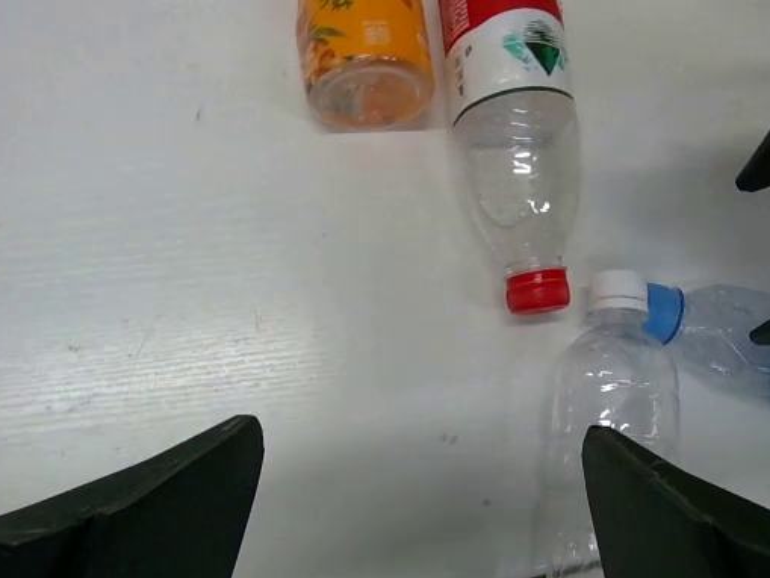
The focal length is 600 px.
Seen from the wrist camera, is moving the red-label bottle at (510, 136) toward the orange bottle at (365, 58) a move to the right or to the left?
left
Is 90 mm forward too far, in the sense that the gripper's fingertips would go past the red-label bottle at (510, 136)? Return a boolean.
false
